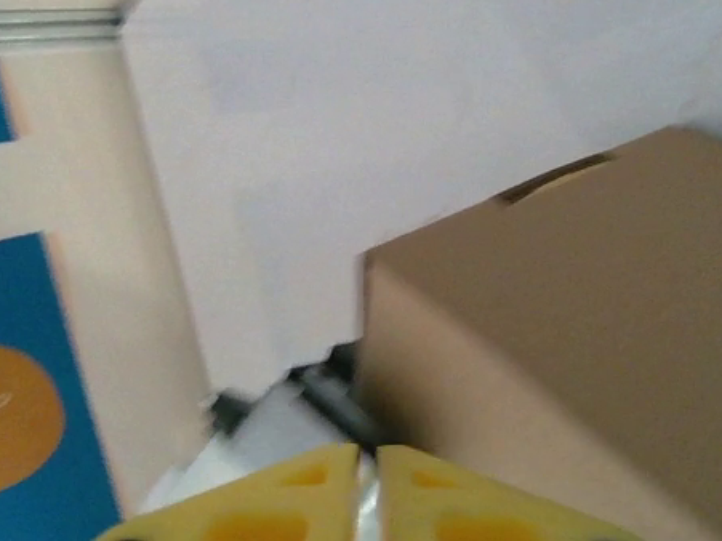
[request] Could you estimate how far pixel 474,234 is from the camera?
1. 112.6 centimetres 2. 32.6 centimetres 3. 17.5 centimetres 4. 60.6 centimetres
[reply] 3.
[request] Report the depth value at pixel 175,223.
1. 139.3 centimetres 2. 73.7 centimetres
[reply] 2.
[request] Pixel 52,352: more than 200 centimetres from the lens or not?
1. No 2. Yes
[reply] 1.
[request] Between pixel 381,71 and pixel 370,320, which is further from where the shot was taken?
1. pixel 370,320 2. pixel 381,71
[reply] 2.
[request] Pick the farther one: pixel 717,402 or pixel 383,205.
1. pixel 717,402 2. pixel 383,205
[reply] 2.
